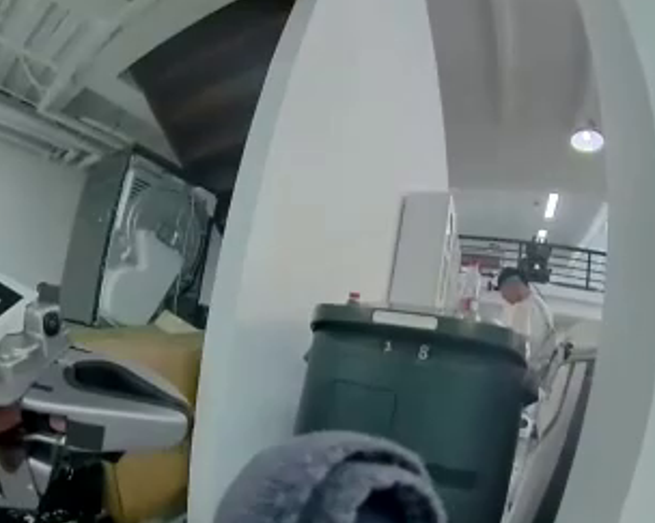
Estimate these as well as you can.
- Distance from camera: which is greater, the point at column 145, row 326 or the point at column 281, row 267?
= point at column 145, row 326
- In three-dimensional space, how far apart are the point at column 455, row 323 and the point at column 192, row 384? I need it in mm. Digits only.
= 679
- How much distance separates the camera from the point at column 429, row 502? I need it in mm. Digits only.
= 60
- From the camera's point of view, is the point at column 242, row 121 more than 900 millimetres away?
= yes
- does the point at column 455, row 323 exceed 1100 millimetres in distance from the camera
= no
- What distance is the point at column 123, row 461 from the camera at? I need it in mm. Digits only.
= 594
